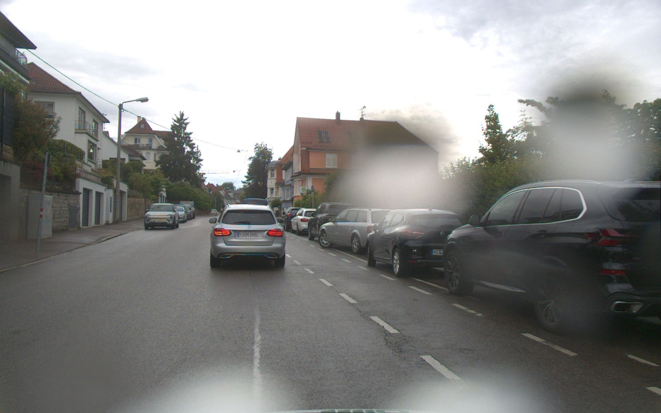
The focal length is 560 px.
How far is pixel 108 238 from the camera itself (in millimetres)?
23874

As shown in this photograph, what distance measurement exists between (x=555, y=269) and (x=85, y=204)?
96.2ft

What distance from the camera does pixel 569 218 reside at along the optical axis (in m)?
6.57

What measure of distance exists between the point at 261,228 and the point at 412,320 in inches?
235

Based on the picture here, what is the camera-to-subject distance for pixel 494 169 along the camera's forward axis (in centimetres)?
1601

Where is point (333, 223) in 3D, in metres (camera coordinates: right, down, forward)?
(-0.10, 0.70, 19.91)

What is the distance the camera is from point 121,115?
3961 centimetres

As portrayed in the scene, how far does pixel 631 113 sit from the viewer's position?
57.4 ft

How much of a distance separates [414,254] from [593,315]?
15.6 ft

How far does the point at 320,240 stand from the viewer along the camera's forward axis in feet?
73.7

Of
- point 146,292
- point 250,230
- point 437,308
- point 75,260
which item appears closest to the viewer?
point 437,308

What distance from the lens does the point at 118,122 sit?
39527 mm

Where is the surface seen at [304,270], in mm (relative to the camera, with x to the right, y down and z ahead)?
(-688, 1390, 12071)

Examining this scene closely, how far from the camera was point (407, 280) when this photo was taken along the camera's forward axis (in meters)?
10.5

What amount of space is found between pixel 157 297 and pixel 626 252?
21.7ft

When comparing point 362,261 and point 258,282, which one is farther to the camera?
point 362,261

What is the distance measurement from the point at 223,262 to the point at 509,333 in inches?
308

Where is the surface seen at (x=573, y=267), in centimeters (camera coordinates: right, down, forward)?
(268, 69, 627)

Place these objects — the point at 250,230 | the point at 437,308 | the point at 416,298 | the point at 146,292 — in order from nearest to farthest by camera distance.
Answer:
the point at 437,308, the point at 416,298, the point at 146,292, the point at 250,230

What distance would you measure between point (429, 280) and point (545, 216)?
3939 mm

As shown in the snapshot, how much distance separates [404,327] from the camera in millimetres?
6547

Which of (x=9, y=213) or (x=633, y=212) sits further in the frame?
(x=9, y=213)

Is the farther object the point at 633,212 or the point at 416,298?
the point at 416,298
